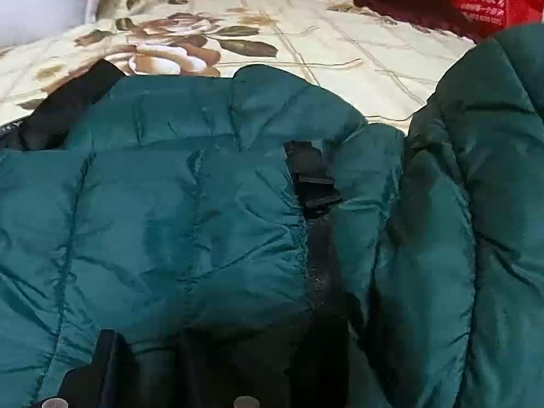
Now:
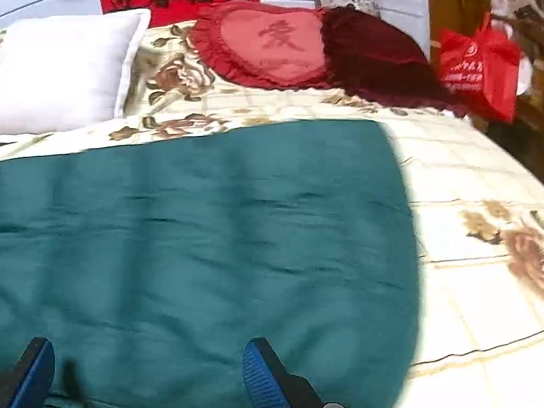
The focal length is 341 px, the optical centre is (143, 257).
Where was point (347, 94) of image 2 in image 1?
[356, 4]
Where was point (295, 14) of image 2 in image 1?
out of view
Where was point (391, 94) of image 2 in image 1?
[404, 9]
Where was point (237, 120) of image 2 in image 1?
[231, 19]
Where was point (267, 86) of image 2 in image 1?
out of view
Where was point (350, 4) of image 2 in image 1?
out of view
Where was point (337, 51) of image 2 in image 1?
out of view
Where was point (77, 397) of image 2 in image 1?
out of view
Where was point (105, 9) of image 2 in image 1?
out of view
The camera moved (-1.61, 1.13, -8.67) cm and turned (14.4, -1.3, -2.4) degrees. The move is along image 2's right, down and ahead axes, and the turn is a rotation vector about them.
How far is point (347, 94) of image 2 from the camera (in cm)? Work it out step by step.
Same point in image 1: (356, 4)
Lens distortion: too large to triangulate
Depth ≈ 66.6 cm
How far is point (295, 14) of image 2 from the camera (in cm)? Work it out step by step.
Same point in image 1: out of view, so can't triangulate
Depth ≈ 72.9 cm
